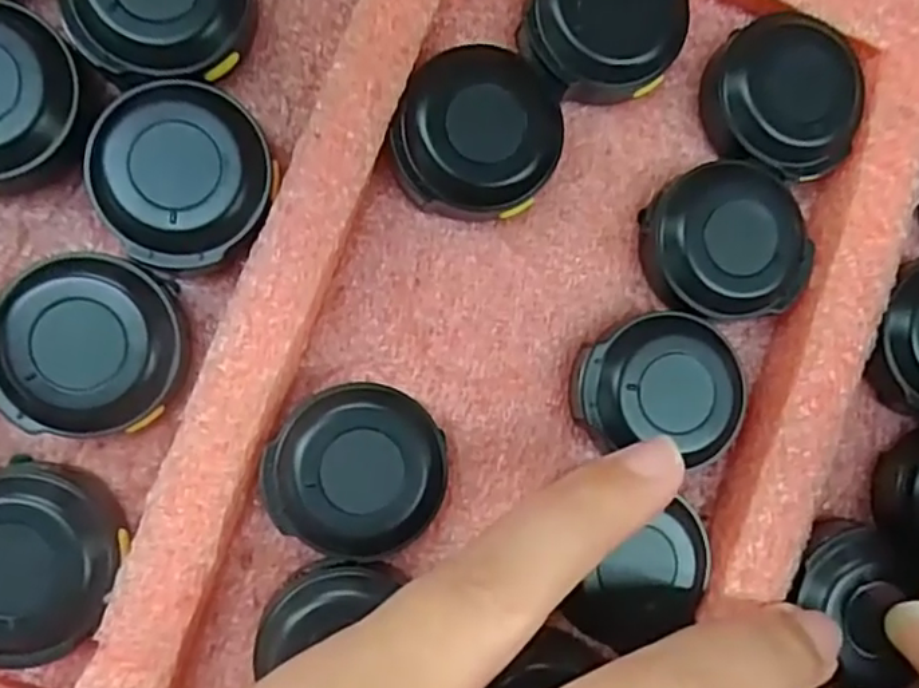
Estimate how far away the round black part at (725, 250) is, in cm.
15.0
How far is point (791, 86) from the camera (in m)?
0.143
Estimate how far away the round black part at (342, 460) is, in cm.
13.8
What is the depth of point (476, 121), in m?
0.137
